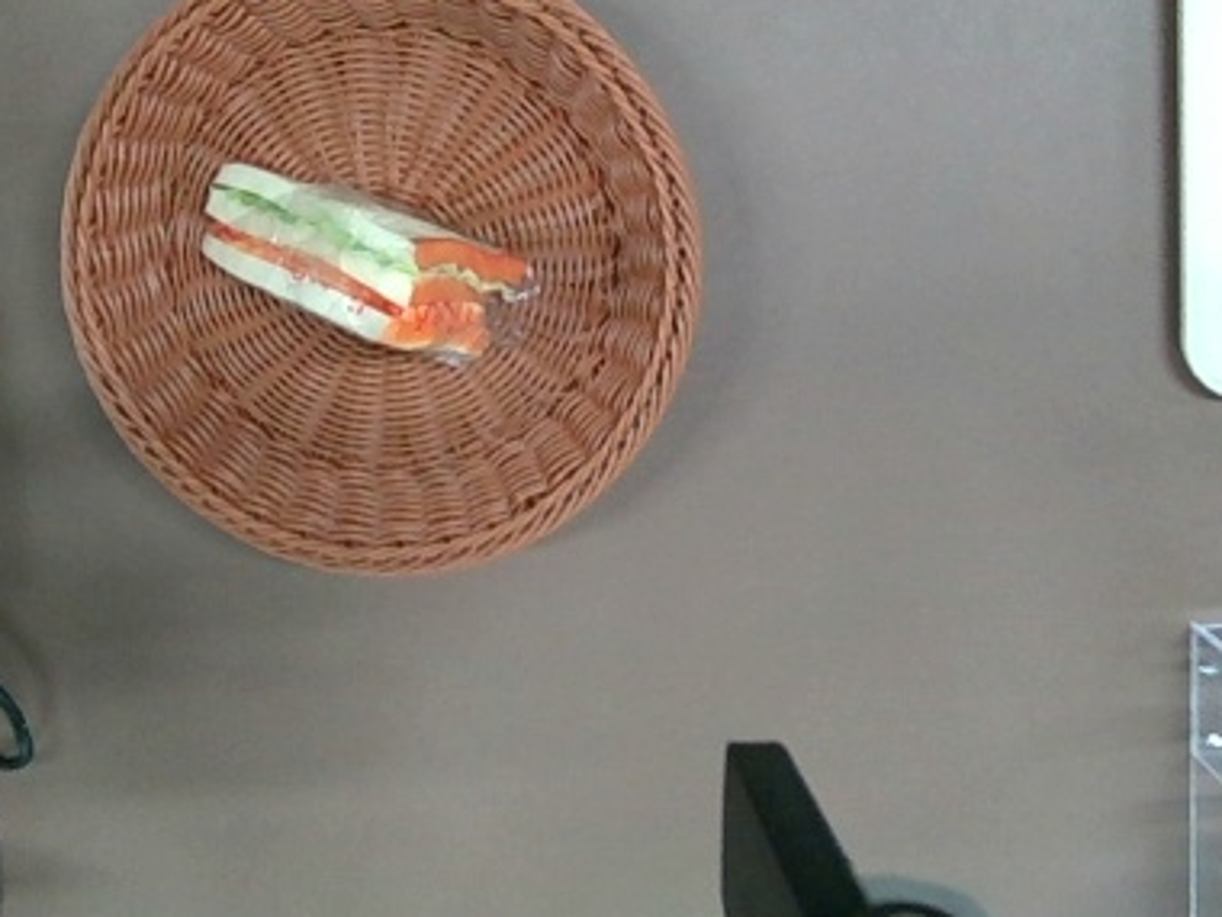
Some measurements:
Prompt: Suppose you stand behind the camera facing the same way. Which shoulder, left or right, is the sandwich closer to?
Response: Left

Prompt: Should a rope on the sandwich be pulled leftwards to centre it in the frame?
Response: No

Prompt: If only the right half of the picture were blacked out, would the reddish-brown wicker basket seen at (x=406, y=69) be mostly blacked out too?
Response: No

